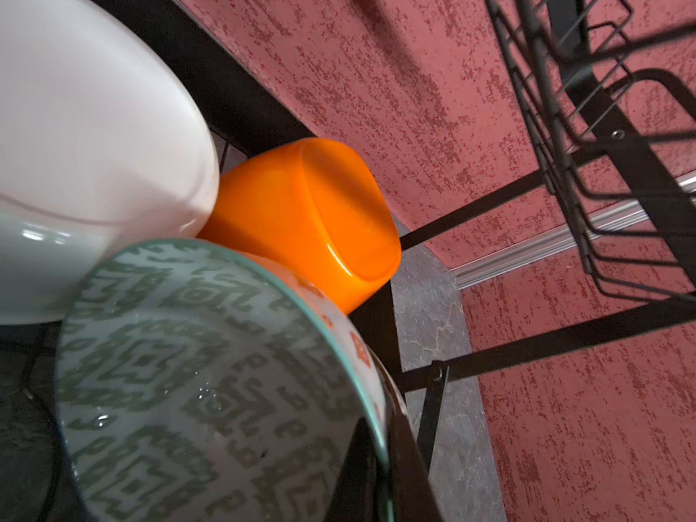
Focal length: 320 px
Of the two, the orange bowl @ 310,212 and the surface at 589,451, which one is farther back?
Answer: The surface at 589,451 sits farther back.
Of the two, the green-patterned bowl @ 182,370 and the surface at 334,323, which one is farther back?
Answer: The green-patterned bowl @ 182,370 sits farther back.
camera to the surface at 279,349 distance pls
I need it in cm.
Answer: 13.8 centimetres.
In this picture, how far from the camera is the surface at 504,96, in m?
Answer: Around 0.366 metres.
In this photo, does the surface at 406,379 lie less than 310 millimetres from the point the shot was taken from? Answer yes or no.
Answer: Yes
